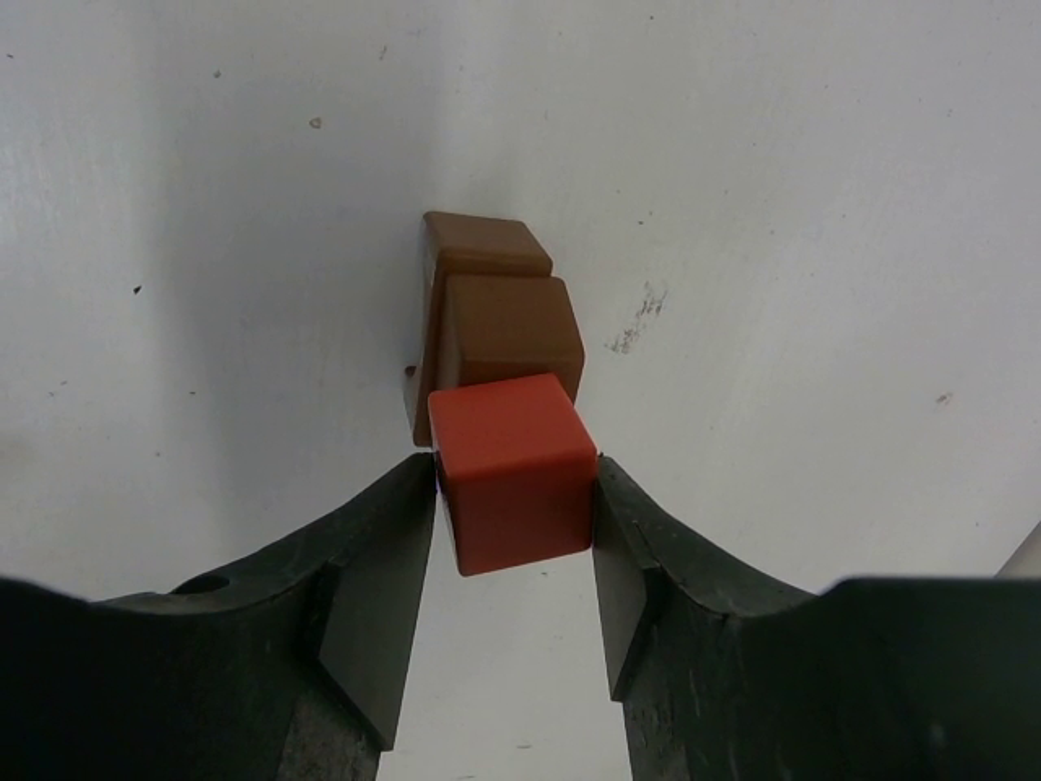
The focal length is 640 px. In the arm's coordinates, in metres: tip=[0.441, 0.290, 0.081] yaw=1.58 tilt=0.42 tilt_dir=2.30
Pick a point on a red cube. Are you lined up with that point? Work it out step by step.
Red cube: pixel (513, 469)
Going straight down, the gripper lands at: (509, 467)
Offset right in the picture ≈ -0.005 m
Offset up in the picture ≈ 0.019 m
Picture right, in the arm's axes = (cos(yaw), sin(yaw)) = (cos(1.58), sin(1.58)) = (-0.009, 1.000)
Picture up, in the arm's axes = (-sin(yaw), cos(yaw)) = (-1.000, -0.009)
Move = offset right * picture right + offset up * picture up = -0.005 * (-0.009, 1.000) + 0.019 * (-1.000, -0.009) = (-0.019, -0.005) m
New position = tip + move = (0.441, 0.290) + (-0.019, -0.005) = (0.422, 0.285) m
Distance to move = sqrt((-0.019)^2 + (-0.005)^2) = 0.01965 m
Lined up (within 0.02 m)? 0.01965 < 0.02, so yes
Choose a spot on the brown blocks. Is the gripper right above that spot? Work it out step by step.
Brown blocks: pixel (508, 324)
Going straight down, the gripper lands at: (509, 467)
Offset right in the picture ≈ 0.005 m
Offset up in the picture ≈ 0.029 m
Picture right, in the arm's axes = (cos(yaw), sin(yaw)) = (cos(1.58), sin(1.58)) = (-0.009, 1.000)
Picture up, in the arm's axes = (-sin(yaw), cos(yaw)) = (-1.000, -0.009)
Move = offset right * picture right + offset up * picture up = 0.005 * (-0.009, 1.000) + 0.029 * (-1.000, -0.009) = (-0.029, 0.005) m
New position = tip + move = (0.441, 0.290) + (-0.029, 0.005) = (0.412, 0.295) m
Distance to move = sqrt((-0.029)^2 + 0.005^2) = 0.029 m
Lined up (within 0.02 m)? 0.029 >= 0.02, so no
